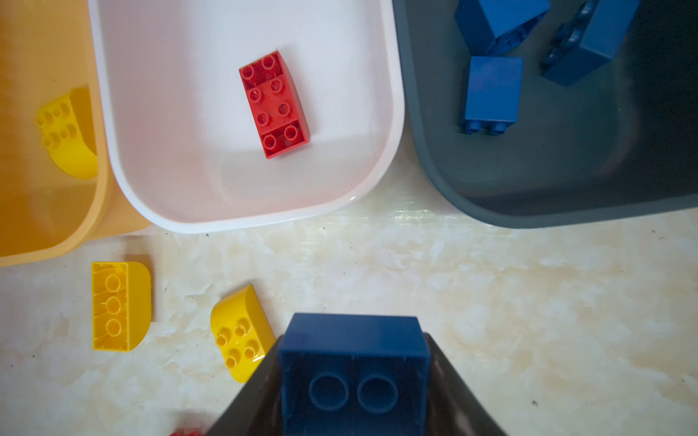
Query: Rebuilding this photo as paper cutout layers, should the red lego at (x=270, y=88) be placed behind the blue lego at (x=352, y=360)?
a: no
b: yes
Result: b: yes
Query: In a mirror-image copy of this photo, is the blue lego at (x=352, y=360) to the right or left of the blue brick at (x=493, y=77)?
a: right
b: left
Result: a: right
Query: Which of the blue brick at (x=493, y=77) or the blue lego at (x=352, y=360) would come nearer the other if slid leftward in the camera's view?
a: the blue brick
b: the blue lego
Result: a: the blue brick
